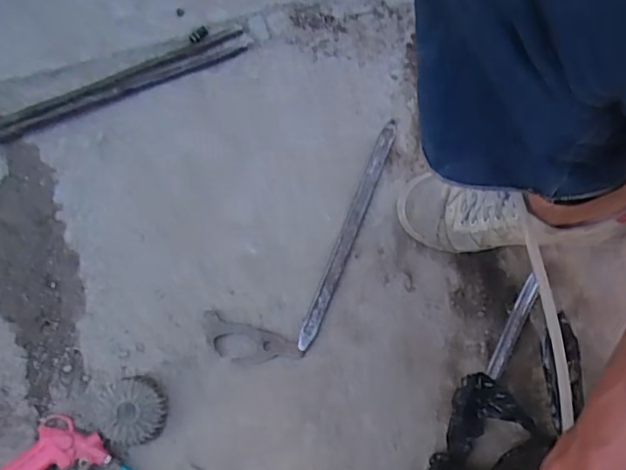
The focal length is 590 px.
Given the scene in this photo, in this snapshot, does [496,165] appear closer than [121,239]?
Yes

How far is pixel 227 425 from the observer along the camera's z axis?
67.3 centimetres

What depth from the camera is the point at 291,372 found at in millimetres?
684

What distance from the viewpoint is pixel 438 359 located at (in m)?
0.701

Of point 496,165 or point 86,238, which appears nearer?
point 496,165

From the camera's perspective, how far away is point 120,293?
715 mm

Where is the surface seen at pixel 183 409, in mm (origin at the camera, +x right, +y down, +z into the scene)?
(-146, 198, 678)

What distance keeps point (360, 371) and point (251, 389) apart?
0.420 ft

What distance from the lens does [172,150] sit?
73.8 centimetres

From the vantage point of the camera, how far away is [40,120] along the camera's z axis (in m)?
0.743

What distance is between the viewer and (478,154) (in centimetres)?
50.9

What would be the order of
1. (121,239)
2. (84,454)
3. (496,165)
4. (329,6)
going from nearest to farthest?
1. (496,165)
2. (84,454)
3. (121,239)
4. (329,6)

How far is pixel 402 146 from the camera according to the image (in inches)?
29.40

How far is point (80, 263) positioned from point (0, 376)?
152 mm

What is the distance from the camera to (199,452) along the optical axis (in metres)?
0.667

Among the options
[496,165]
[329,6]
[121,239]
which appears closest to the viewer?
[496,165]

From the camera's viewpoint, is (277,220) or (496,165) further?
(277,220)

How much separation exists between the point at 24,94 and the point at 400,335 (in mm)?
559

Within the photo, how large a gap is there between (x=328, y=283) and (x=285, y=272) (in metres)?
0.055

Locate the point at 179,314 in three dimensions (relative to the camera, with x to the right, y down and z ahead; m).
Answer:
(-0.158, 0.094, 0.706)

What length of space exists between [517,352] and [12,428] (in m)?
0.593

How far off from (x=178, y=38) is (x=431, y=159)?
0.414 metres

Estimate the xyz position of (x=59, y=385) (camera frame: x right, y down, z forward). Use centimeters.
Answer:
(-29.0, 17.3, 69.4)
